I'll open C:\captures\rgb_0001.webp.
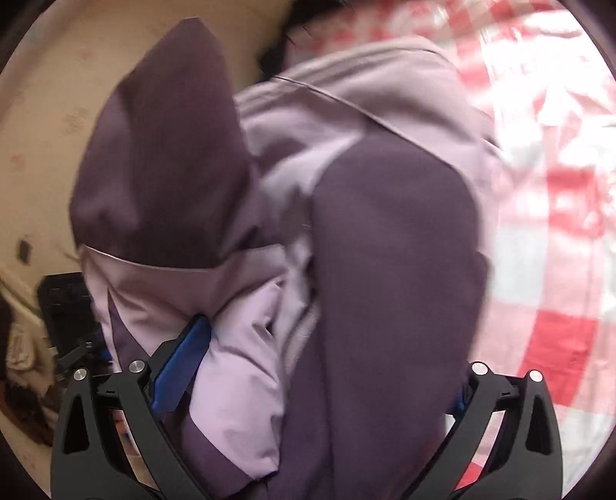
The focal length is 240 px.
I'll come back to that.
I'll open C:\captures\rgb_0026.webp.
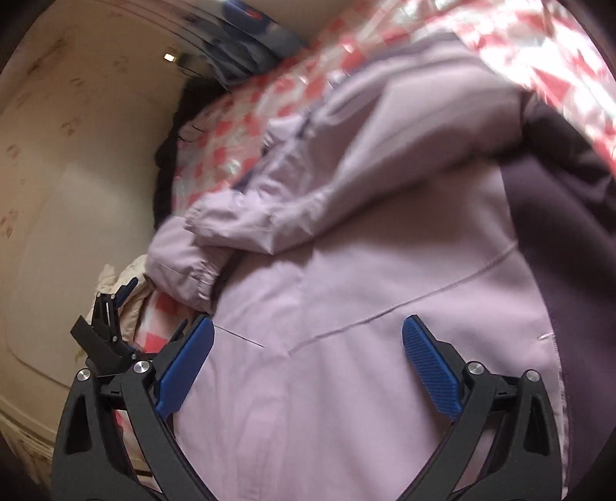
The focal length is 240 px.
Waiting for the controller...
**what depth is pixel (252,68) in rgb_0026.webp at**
Around 71.0 cm.

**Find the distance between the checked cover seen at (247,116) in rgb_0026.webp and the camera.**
Around 65.9 cm.

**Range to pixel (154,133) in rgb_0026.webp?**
Close to 87.7 cm.

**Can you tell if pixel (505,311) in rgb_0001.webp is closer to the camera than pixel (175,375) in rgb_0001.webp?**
no

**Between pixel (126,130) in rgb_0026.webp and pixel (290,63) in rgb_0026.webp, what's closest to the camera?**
Should be pixel (290,63) in rgb_0026.webp.

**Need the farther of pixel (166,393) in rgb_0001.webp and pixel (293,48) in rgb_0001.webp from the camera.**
Looks like pixel (293,48) in rgb_0001.webp.

